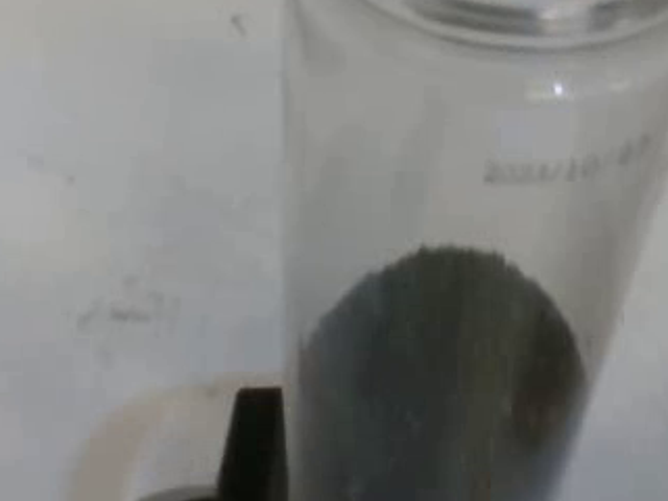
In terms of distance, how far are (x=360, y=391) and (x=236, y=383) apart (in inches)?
4.18

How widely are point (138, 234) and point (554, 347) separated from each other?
17.2 centimetres

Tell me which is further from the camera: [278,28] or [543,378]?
[278,28]

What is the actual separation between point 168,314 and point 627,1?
0.676ft

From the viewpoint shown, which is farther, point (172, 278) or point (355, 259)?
point (172, 278)

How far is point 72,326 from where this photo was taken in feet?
1.11

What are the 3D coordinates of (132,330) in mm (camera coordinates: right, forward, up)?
(-54, 337, -21)

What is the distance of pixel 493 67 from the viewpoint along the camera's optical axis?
0.535ft

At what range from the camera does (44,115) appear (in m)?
0.39

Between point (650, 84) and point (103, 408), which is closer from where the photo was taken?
point (650, 84)

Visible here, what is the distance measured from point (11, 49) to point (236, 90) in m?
0.08

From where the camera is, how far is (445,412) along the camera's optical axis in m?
0.22

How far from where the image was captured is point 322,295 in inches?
8.42

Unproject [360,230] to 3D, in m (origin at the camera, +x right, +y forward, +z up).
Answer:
(0.004, 0.195, 0.003)

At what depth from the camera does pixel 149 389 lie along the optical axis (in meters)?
0.33

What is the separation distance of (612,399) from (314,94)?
169 mm

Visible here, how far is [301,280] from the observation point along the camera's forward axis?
219mm

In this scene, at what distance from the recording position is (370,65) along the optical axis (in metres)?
0.17

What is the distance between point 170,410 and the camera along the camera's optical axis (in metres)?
0.32

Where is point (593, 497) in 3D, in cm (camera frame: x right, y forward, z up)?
(6.2, 30.7, -5.9)

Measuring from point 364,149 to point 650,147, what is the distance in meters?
0.04

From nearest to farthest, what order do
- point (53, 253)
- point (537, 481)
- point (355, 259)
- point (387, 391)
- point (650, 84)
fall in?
point (650, 84), point (355, 259), point (387, 391), point (537, 481), point (53, 253)

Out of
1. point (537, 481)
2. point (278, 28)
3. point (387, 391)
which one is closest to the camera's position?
point (387, 391)
